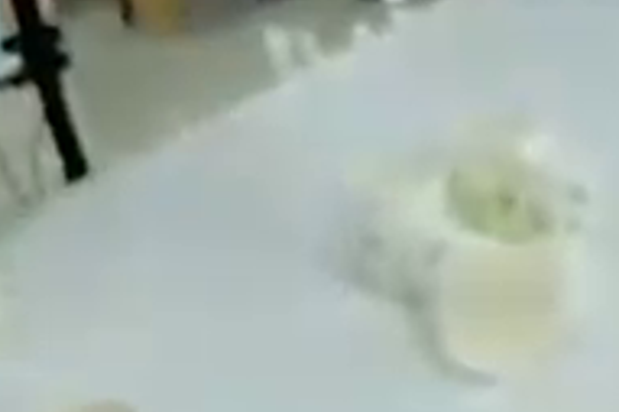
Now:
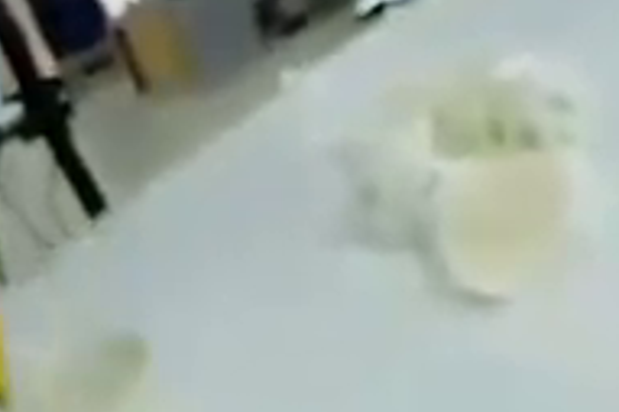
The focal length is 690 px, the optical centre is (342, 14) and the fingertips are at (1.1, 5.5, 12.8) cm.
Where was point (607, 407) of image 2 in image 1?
out of view
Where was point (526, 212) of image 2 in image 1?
[528, 295]
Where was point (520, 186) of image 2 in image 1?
[525, 269]
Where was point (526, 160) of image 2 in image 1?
[535, 244]
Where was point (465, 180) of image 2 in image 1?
[471, 254]
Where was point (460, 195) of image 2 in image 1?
[464, 268]
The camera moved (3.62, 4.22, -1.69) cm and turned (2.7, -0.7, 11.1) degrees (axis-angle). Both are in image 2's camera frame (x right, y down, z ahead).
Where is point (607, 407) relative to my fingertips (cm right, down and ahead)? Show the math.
In image 1: out of view, so can't triangulate
Estimated depth ≈ 22.3 cm
Right of the camera ≈ 10.3 cm
Down from the camera ≈ 15.3 cm
Offset = (right, down, depth) - fingertips = (10.3, 15.3, 22.3) - (1.1, 5.5, 12.8) = (9.2, 9.8, 9.5) cm
Is that point where the fingertips would close? no
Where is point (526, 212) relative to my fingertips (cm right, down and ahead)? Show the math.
In image 1: (528, 295)
Lens distortion: too large to triangulate
Estimated depth ≈ 34.9 cm
Right of the camera ≈ 9.8 cm
Down from the camera ≈ 10.6 cm
Offset = (right, down, depth) - fingertips = (9.8, 10.6, 34.9) - (1.1, 5.5, 12.8) = (8.7, 5.1, 22.1) cm
Is that point where the fingertips would close? no
